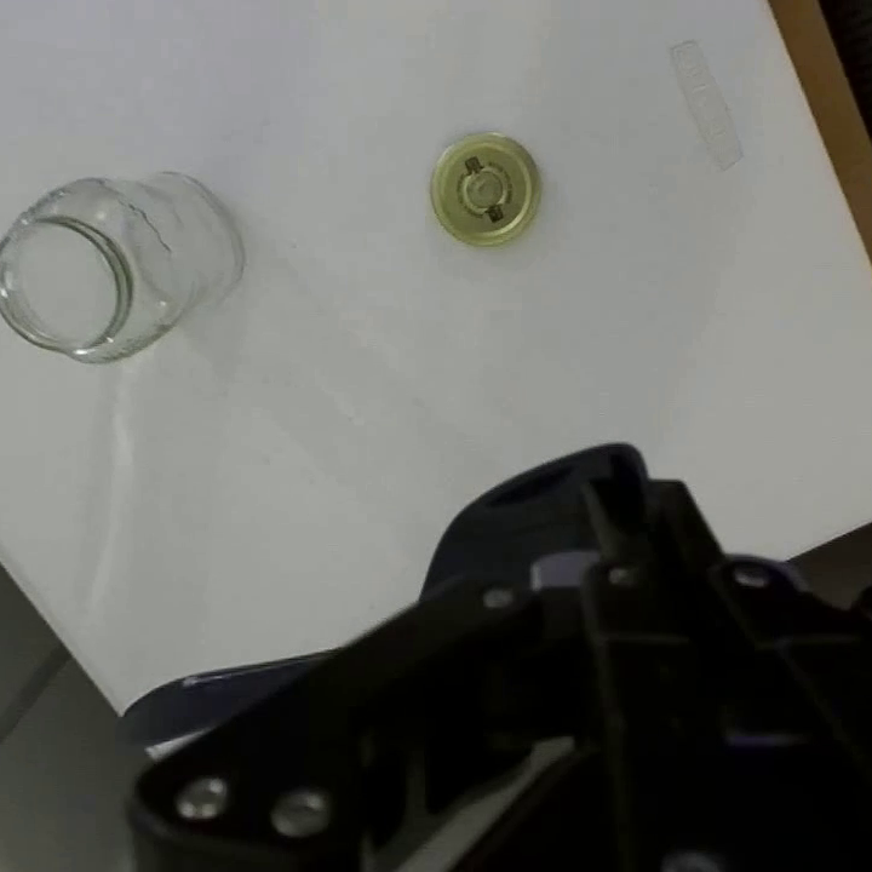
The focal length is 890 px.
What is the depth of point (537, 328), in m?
0.582
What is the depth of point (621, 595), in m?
0.121
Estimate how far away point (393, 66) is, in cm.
52.9
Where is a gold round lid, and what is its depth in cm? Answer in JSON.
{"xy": [486, 189], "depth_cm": 54.6}
